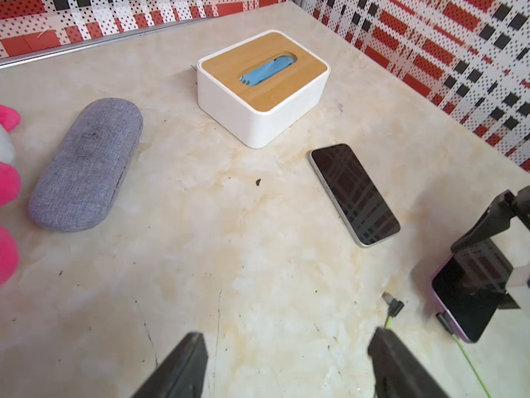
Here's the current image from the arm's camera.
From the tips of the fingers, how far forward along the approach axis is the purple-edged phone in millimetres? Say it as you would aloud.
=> one hundred eighty-six millimetres
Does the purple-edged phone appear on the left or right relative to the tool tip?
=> right
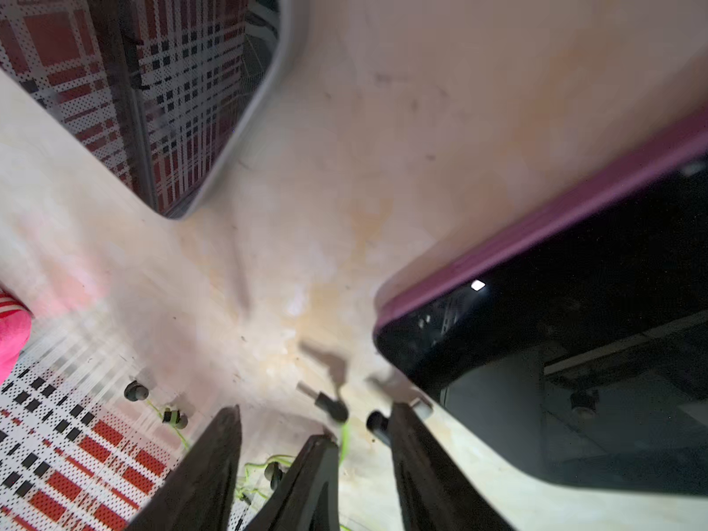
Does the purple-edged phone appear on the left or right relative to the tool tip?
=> right
